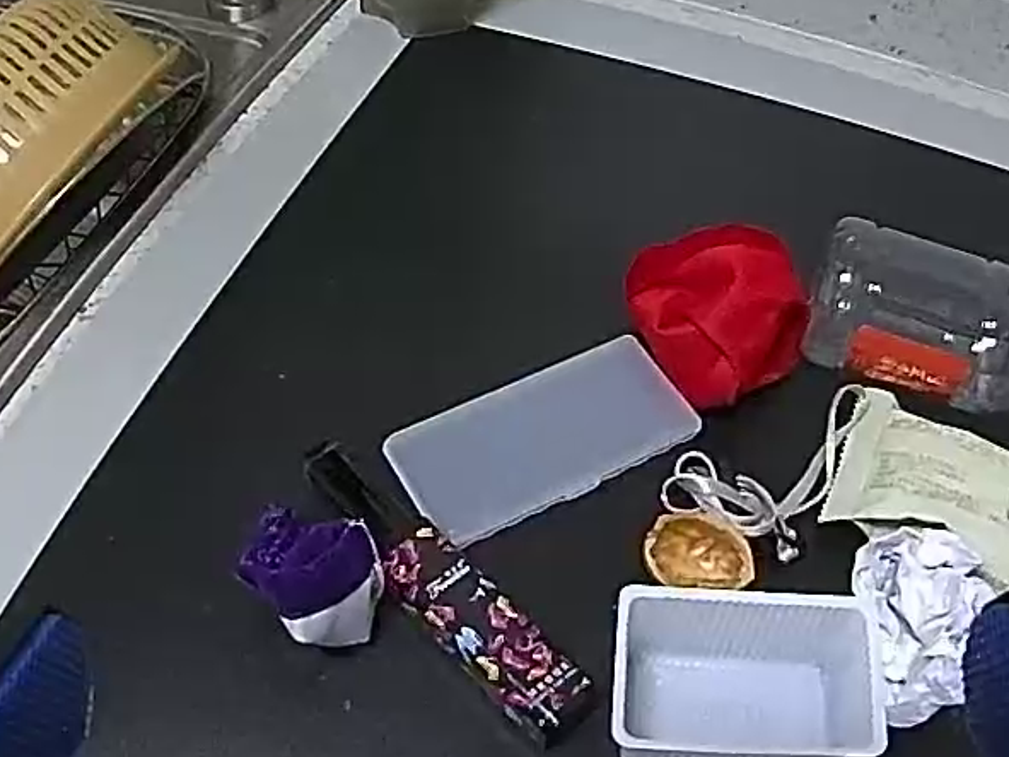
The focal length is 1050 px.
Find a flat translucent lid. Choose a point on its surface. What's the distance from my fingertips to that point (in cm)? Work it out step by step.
Where the fingertips would meet: at (514, 589), depth ≈ 13.1 cm
Flat translucent lid: at (542, 436), depth ≈ 37.4 cm
Ahead = object depth - fingertip depth = 37.4 - 13.1 = 24.3 cm
Right of the fingertips ≈ 0.9 cm
Down from the fingertips ≈ 0.8 cm
Distance = sqrt(ahead^2 + right^2 + down^2) = sqrt(24.3^2 + 0.9^2 + 0.8^2) = 24.3 cm
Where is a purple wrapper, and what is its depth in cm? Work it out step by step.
Pixel: (316, 573)
Edge pixels: (234, 566), (382, 593)
Size in the image = sqrt((382 - 234)^2 + (593 - 566)^2) = 150 px
Real size ≈ 4.6 cm
Depth = focal length * real size / size in the image = 1050 * 4.6 / 150 = 32.2 cm
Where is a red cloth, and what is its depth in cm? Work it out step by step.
Pixel: (717, 308)
Edge pixels: (686, 233), (754, 390)
Size in the image = sqrt((754 - 686)^2 + (390 - 233)^2) = 171 px
Real size ≈ 6.4 cm
Depth = focal length * real size / size in the image = 1050 * 6.4 / 171 = 39.3 cm
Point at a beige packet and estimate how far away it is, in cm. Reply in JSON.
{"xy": [1008, 518], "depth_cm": 33.4}
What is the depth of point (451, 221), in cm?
45.7
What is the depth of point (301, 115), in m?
0.503
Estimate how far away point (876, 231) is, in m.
0.385
